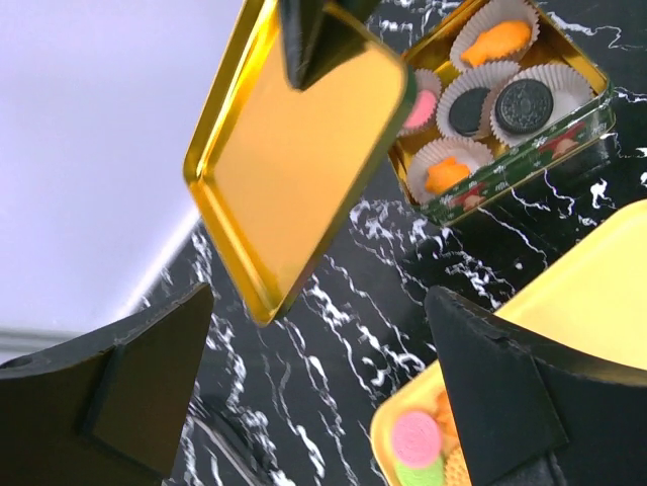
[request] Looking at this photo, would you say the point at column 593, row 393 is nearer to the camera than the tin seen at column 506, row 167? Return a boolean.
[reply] True
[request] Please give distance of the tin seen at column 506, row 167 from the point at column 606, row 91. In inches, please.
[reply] 3 inches.
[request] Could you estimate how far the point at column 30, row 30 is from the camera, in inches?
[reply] 17 inches.
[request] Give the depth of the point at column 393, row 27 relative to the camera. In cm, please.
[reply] 49 centimeters.
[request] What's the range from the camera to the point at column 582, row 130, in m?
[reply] 0.30 meters.
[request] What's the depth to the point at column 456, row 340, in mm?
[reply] 121 millimeters.
